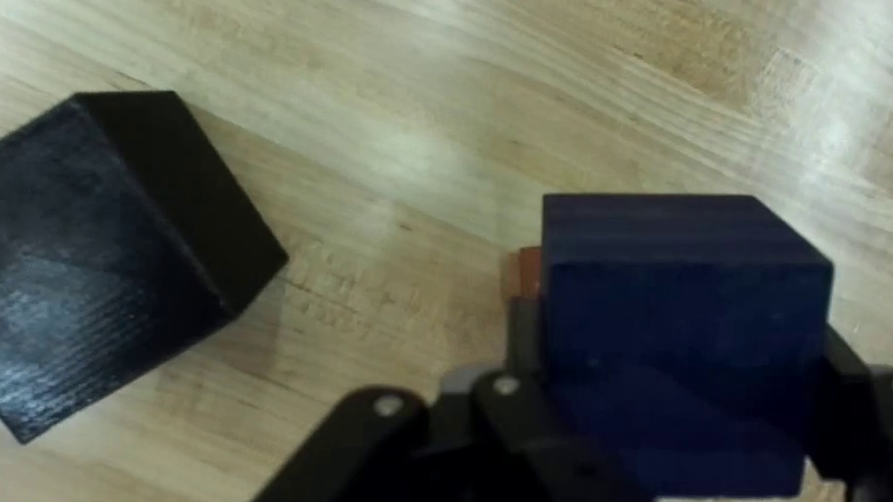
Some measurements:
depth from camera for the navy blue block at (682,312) 13.2 cm
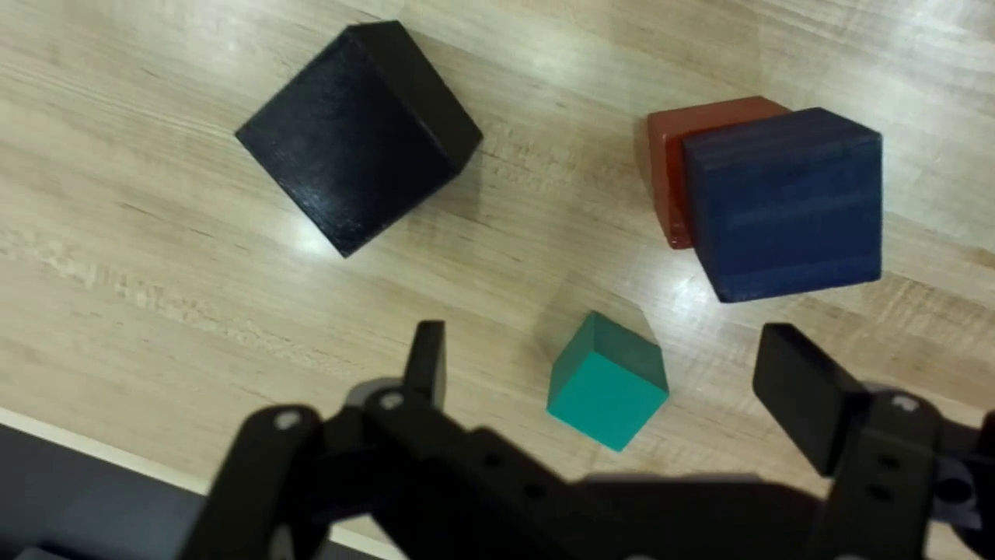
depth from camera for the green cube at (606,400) 28.0 cm
